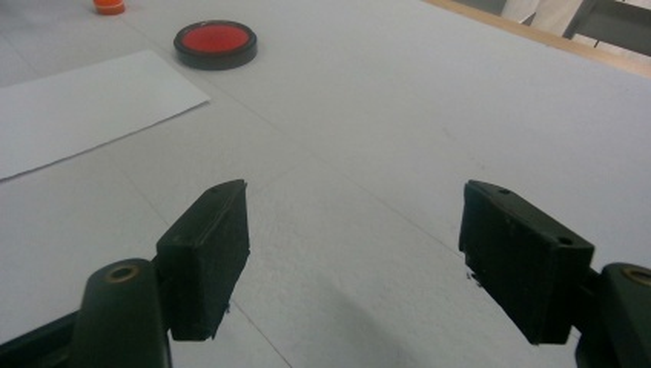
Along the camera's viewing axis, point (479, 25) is 36cm out.
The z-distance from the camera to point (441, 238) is 17cm.
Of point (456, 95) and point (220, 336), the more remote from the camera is point (456, 95).
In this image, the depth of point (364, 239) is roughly 17cm.
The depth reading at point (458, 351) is 13cm.
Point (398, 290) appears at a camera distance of 15cm.
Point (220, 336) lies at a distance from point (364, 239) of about 8cm.
